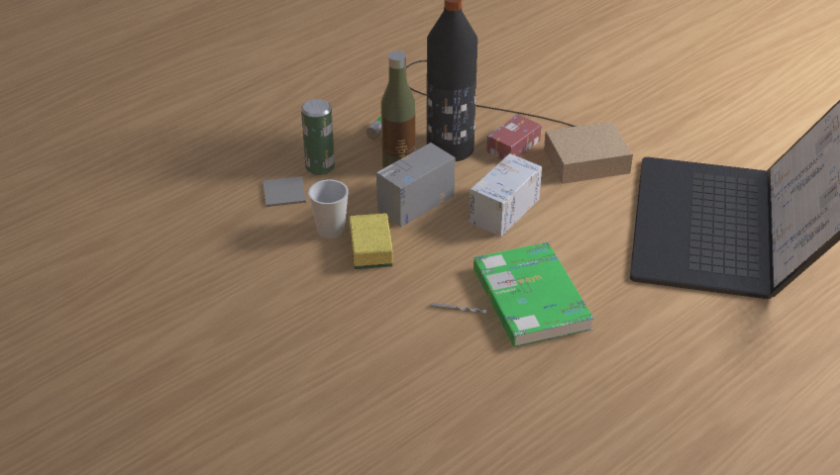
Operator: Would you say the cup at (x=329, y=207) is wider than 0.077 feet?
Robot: Yep
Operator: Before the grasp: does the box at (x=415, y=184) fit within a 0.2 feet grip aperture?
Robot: Nope
